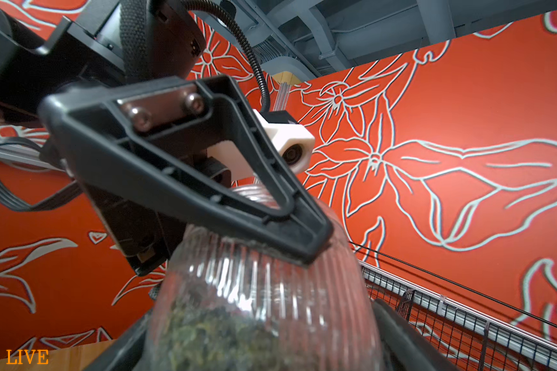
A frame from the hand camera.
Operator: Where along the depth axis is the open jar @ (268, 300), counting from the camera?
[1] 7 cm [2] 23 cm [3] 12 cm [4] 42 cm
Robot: [1] 7 cm
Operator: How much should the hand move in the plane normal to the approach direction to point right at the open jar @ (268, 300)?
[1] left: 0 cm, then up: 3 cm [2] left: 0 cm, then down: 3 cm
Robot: [1] left: 0 cm, then up: 3 cm
